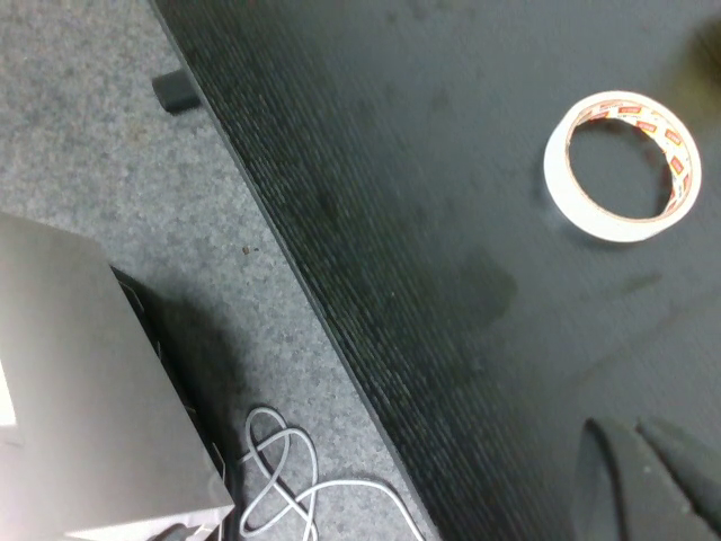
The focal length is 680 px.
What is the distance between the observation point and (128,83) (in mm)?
1192

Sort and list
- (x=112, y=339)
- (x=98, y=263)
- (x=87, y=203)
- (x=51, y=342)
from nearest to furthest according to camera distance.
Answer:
(x=51, y=342)
(x=112, y=339)
(x=98, y=263)
(x=87, y=203)

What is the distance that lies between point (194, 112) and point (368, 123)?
32.55 inches

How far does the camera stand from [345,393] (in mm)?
1063

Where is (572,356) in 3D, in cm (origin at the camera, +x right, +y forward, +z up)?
(13.3, 41.2, -4.6)

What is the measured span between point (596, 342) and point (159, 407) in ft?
1.947

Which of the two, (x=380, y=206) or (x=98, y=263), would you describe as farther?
(x=98, y=263)

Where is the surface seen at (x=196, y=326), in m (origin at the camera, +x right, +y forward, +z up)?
(-0.249, 1.091, -0.075)

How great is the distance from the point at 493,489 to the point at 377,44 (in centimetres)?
40.7

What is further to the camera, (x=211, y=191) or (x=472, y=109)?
(x=211, y=191)

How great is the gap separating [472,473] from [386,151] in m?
0.201

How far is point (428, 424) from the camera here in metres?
0.386

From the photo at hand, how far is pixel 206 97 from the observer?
0.422 metres

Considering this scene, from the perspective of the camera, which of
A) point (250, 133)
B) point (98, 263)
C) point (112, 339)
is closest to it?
point (250, 133)

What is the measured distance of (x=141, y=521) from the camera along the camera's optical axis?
61.3 cm

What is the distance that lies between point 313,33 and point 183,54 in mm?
85

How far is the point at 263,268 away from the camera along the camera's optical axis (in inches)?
43.92

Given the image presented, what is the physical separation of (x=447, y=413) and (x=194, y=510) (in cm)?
44.9

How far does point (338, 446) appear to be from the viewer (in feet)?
3.412

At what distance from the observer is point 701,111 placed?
0.478m

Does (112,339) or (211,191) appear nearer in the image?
(112,339)

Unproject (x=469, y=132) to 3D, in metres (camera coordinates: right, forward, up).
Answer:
(0.076, 0.444, 0.096)

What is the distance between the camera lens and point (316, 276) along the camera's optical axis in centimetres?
40.1
